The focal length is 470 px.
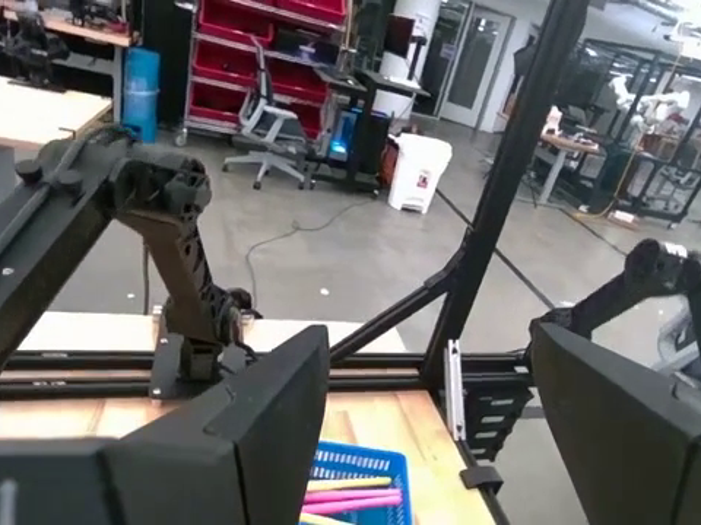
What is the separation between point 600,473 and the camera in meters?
0.076

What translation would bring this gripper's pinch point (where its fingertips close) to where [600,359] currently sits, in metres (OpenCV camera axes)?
(0.025, -0.003, -0.027)

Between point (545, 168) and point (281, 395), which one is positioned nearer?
point (281, 395)

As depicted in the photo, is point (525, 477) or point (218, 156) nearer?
point (525, 477)

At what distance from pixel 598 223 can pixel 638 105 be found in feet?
4.353

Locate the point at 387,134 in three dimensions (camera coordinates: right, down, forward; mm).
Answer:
(325, -1083, 4004)

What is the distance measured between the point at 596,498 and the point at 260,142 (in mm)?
3768

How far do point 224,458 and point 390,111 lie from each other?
4.113 meters

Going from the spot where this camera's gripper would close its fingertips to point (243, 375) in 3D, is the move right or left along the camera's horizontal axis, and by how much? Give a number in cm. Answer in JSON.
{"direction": "left", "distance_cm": 3.7}

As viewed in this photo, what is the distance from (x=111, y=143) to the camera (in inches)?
13.23

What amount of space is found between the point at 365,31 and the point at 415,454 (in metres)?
3.812

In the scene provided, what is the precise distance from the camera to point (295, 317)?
2359 mm

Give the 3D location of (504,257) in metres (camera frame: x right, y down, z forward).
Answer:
(1.201, -0.040, 3.581)

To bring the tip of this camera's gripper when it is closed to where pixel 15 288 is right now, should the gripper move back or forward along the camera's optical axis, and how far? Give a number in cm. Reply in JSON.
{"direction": "forward", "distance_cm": 14.9}

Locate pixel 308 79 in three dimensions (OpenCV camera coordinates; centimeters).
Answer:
(-32.8, -149.3, 390.0)

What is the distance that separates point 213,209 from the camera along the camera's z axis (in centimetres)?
323.5

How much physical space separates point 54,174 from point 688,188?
5836 millimetres

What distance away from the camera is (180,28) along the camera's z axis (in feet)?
12.285

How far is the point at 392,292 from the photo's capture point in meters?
2.770

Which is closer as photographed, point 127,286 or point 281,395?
point 281,395

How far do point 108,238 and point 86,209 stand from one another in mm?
2606

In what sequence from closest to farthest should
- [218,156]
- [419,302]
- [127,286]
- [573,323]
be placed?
[419,302] → [573,323] → [127,286] → [218,156]

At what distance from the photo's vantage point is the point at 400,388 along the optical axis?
775 mm

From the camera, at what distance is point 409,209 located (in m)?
4.061

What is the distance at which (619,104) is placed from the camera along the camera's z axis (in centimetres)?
485.5

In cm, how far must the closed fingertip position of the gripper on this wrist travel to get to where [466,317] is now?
63.7

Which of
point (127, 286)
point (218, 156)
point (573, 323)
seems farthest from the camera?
point (218, 156)
